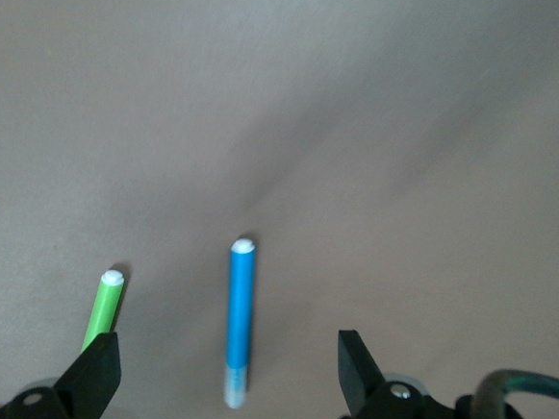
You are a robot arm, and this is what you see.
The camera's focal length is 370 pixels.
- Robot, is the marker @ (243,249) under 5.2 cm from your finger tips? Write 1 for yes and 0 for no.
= 0
